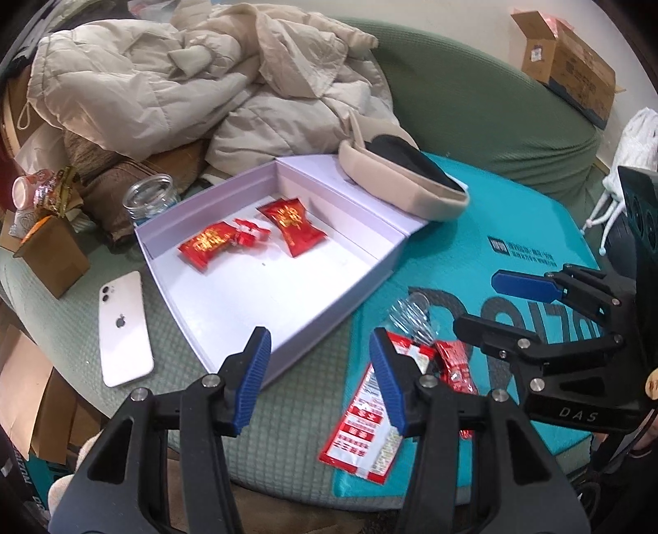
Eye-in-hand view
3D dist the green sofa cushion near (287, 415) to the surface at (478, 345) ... 16.0 centimeters
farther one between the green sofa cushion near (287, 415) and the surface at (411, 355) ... the surface at (411, 355)
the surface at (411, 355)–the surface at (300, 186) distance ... 25.5 centimeters
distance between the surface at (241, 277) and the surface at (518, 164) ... 75.7 centimeters
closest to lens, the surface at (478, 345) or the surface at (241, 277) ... the surface at (478, 345)
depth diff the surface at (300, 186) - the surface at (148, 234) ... 8.1 centimeters
